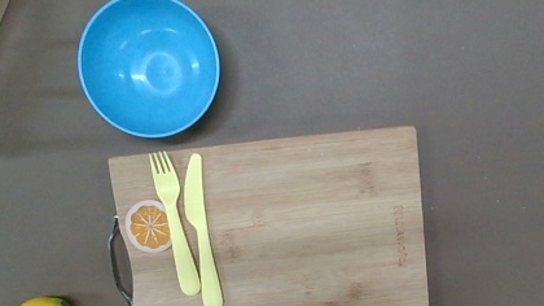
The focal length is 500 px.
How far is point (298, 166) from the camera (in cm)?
53.7
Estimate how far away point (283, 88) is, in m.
0.537
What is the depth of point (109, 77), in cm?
49.9
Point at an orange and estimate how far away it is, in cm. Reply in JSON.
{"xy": [148, 230], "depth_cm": 53.9}
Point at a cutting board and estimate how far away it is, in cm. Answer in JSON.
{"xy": [315, 217], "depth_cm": 54.6}
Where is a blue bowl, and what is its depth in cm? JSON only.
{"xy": [148, 53], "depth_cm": 51.3}
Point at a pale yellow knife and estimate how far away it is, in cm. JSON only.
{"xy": [194, 189], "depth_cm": 53.5}
